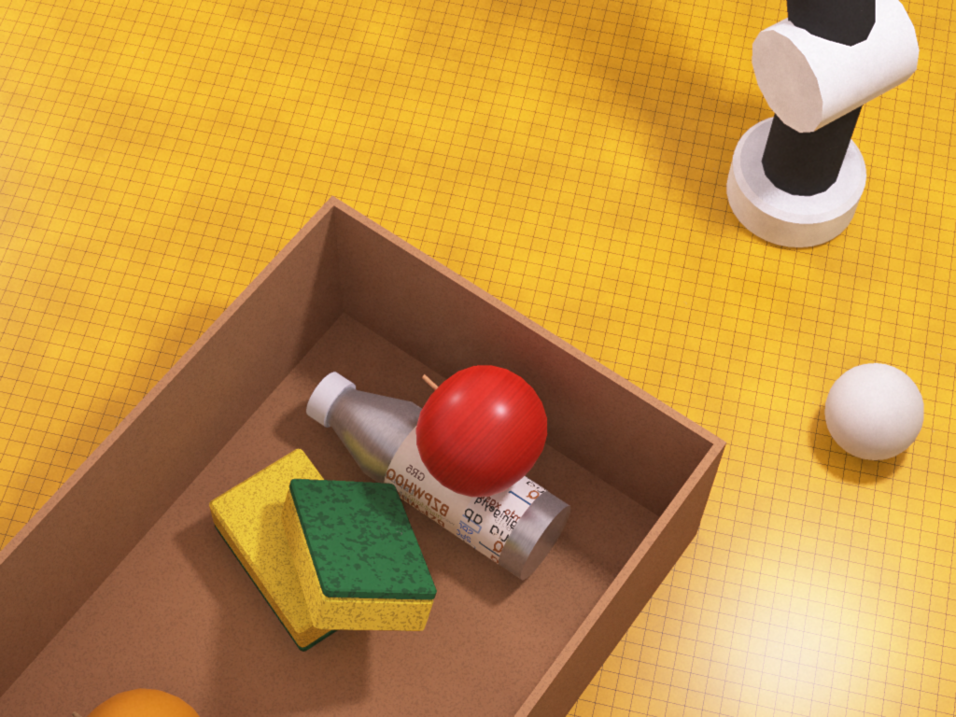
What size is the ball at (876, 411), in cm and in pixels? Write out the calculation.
Actual size ≈ 5.5 cm
Endpoints: (825, 411), (923, 411)
Size in pixels = 923 - 825 = 98 px
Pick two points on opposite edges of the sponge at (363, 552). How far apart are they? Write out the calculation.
Actual size ≈ 6.6 cm
Endpoints: (297, 573), (415, 537)
Size in pixels = √((415 - 297)² + (573 - 537)²) = 123 px
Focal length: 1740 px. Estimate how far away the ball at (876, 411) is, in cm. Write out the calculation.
Distance = focal length · actual size / size in pixels = 1740 · 5.5 / 98 = 97.7 cm
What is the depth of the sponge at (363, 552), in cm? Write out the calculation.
Distance = focal length · actual size / size in pixels = 1740 · 6.6 / 123 = 93.4 cm
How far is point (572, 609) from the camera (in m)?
0.979
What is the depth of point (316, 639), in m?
0.959
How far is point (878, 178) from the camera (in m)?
1.132
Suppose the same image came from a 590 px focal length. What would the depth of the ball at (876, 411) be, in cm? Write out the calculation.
Distance = focal length · actual size / size in pixels = 590 · 5.5 / 98 = 33.1 cm
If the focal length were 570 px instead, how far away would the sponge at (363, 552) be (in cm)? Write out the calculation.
Distance = focal length · actual size / size in pixels = 570 · 6.6 / 123 = 30.6 cm
